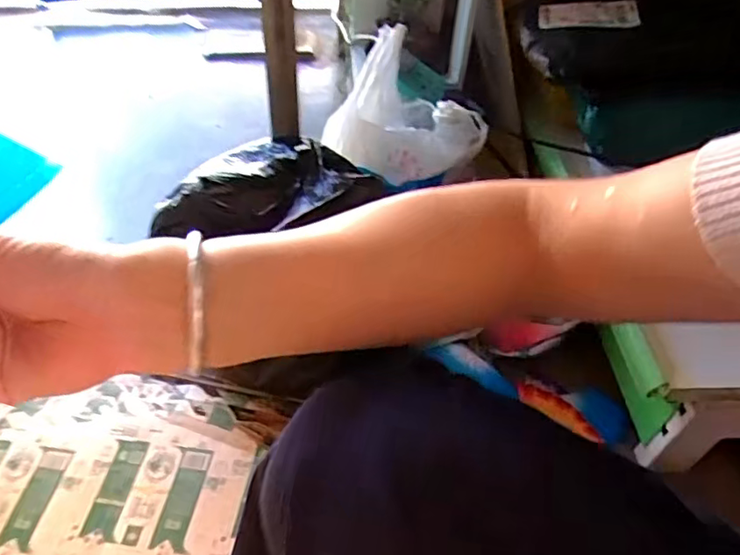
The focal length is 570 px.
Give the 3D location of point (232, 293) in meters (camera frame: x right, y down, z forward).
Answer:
(-0.062, 0.007, 0.257)

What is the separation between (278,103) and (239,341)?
2.068 feet

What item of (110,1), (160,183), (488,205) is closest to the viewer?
(488,205)

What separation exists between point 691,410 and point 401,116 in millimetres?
601

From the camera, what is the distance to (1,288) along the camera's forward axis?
0.227 meters

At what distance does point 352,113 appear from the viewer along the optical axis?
2.868ft

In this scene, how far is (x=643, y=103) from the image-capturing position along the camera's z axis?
2.452 ft

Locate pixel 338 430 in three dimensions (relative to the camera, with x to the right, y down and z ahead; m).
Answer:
(-0.016, 0.076, 0.286)

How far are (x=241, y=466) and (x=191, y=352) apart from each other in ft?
1.614

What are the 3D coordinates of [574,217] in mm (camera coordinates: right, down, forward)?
(97, -29, 274)

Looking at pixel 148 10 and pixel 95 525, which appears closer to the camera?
pixel 95 525

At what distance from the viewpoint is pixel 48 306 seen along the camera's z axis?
0.234 meters

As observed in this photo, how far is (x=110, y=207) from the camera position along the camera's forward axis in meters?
1.110

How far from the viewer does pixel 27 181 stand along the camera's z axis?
318 millimetres

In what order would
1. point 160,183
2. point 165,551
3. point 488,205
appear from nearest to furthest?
point 488,205 < point 165,551 < point 160,183

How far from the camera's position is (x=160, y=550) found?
2.079ft

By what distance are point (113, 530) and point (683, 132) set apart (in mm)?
896

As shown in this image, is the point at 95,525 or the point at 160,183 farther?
the point at 160,183

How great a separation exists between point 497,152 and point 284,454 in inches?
26.98

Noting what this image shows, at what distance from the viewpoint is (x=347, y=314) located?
27.5cm

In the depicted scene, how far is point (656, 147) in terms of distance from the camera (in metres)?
0.819

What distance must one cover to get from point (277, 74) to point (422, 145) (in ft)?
0.756
